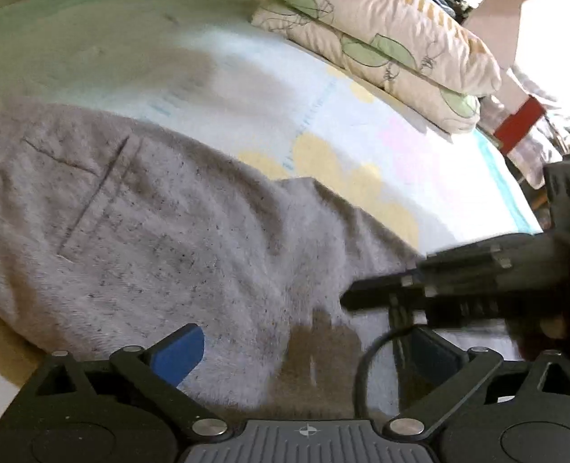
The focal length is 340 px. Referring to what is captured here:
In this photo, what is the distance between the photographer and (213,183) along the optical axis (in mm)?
242

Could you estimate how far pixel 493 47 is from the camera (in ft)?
3.206

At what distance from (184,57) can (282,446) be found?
502mm

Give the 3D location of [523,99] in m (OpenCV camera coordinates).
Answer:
(0.964, -0.569, 1.043)

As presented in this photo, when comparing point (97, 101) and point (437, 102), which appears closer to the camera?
point (97, 101)

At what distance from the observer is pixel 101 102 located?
0.291m

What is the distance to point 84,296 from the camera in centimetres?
14.5

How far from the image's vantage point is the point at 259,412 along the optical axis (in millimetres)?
169

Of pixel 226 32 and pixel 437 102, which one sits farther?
pixel 437 102

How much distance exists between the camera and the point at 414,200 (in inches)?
17.84

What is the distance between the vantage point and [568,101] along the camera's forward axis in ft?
5.160

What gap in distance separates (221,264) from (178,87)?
268 millimetres

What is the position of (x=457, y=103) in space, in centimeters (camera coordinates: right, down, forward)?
(43.2, -33.6, 73.1)

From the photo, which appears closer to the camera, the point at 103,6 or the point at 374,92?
the point at 103,6

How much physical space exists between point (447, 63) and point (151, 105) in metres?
0.682

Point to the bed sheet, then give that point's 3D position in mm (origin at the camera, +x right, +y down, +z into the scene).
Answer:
(230, 86), at (-77, -198, 424)

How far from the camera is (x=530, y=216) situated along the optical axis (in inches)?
32.27

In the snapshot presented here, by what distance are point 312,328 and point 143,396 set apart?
172mm
